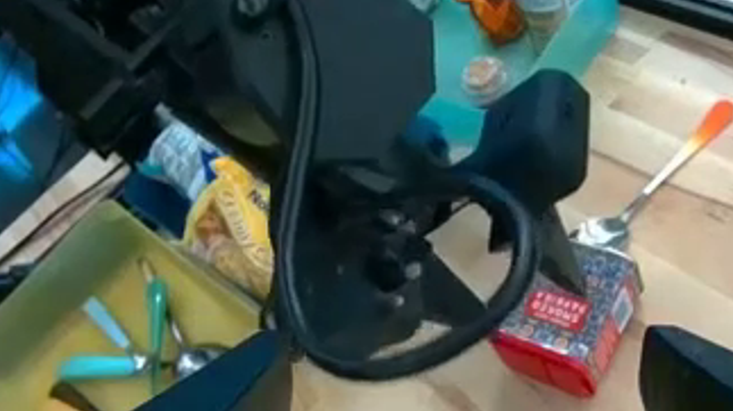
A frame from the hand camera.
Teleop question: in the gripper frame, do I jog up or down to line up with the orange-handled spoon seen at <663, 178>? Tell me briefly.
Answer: Move down.
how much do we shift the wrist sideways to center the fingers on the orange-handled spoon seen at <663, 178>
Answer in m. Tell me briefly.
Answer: Roughly 0.165m right for the orange-handled spoon seen at <663, 178>.
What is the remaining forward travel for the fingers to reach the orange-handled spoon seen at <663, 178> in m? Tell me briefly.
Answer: Roughly 0.405m.
